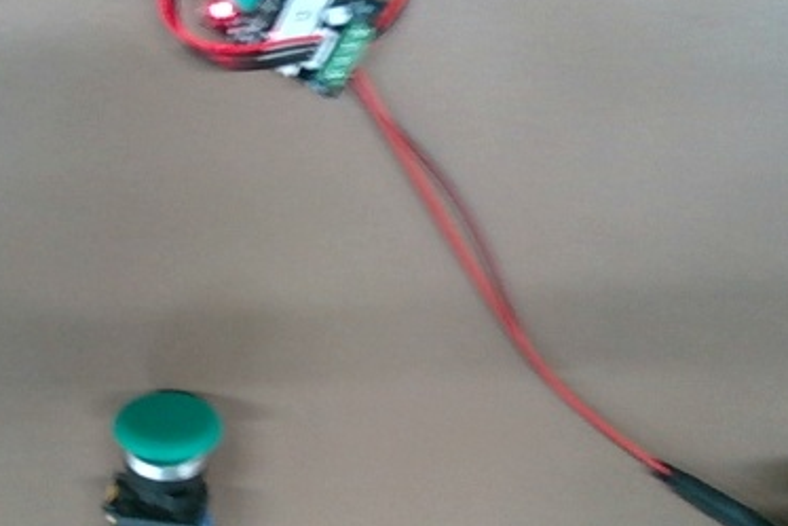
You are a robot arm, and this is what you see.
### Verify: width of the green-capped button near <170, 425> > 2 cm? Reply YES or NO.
YES.

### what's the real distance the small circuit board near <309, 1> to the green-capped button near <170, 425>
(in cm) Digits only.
15.2

